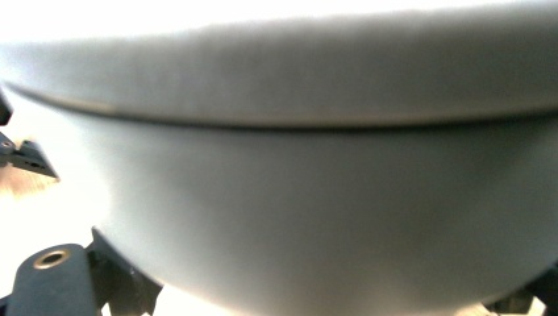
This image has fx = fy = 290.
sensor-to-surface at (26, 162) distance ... 22.8 cm.
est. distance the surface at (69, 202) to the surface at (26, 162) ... 4.8 cm.
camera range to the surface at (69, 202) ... 22.5 cm.
